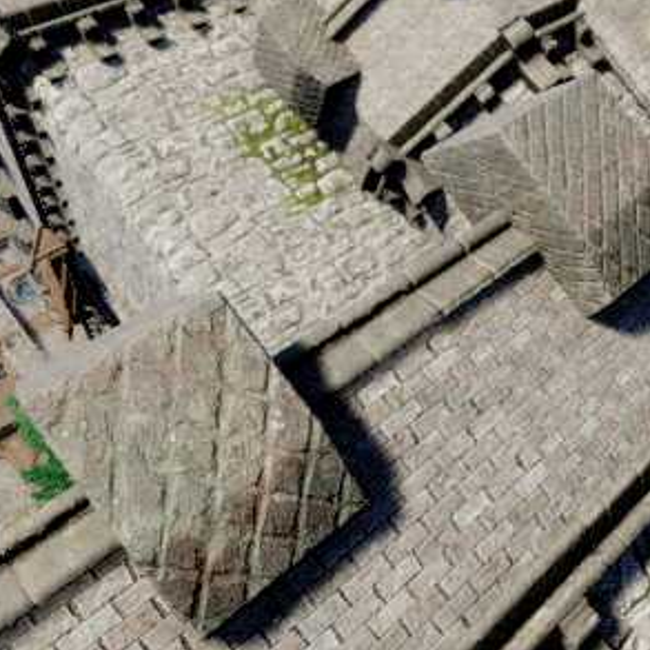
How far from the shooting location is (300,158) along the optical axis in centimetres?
1532

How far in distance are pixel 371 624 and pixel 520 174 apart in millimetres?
3771

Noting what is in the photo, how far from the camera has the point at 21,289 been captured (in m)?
47.4

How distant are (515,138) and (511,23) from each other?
304 inches

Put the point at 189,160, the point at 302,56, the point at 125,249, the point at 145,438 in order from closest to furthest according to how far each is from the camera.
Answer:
1. the point at 145,438
2. the point at 302,56
3. the point at 189,160
4. the point at 125,249

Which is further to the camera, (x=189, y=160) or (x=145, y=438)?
(x=189, y=160)

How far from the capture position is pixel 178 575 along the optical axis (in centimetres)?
458

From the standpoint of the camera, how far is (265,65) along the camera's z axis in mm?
14597

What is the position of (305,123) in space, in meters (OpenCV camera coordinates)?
(-0.28, -4.30, 15.62)

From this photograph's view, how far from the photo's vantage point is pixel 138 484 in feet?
15.2

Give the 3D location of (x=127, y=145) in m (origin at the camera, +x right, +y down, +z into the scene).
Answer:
(-3.57, -3.43, 14.77)

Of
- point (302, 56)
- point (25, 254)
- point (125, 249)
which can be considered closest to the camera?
point (302, 56)

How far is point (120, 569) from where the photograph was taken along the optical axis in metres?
4.95

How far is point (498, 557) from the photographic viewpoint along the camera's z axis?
17.5ft

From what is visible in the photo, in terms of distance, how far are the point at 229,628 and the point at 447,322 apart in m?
2.79

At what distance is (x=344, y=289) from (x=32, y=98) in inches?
271

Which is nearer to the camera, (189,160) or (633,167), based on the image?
(633,167)

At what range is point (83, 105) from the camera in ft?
48.9

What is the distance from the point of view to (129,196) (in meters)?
14.6

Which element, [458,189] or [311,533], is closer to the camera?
[311,533]

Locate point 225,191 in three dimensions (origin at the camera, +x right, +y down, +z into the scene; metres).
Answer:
(-1.80, -2.62, 14.79)

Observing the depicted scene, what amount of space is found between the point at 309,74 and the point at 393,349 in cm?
929

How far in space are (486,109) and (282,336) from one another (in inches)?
230
